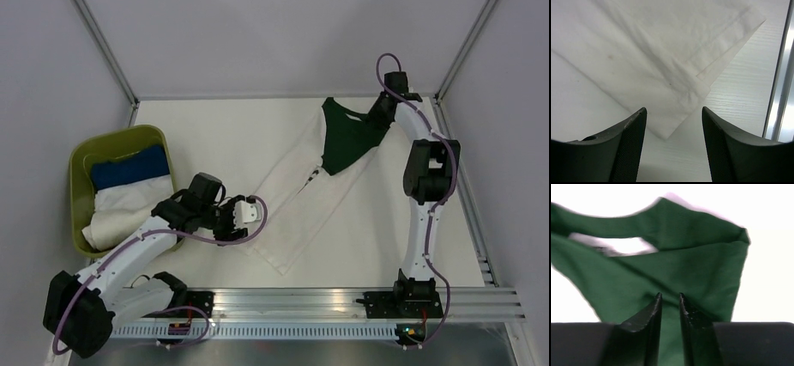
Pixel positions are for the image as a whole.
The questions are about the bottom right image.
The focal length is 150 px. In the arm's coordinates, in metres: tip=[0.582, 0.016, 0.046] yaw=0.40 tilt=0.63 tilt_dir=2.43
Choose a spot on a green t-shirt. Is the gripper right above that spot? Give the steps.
Green t-shirt: at (695, 271)
Going straight down, the gripper lands at: (678, 285)
Offset right in the image ~ 0.019 m
Offset up in the image ~ 0.018 m
Image right, in the arm's axes = (cos(yaw), sin(yaw)) = (cos(0.40), sin(0.40)) = (0.921, 0.389)
Image up, in the arm's axes = (-sin(yaw), cos(yaw)) = (-0.389, 0.921)
Move = offset right * image right + offset up * image up = 0.019 * (0.921, 0.389) + 0.018 * (-0.389, 0.921) = (0.010, 0.024) m
Goal = tip + move = (0.582, 0.016) + (0.010, 0.024) = (0.592, 0.040) m
Length of the move = sqrt(0.010**2 + 0.024**2) = 0.026 m
Lined up (within 0.02 m)? 0.026 >= 0.02, so no
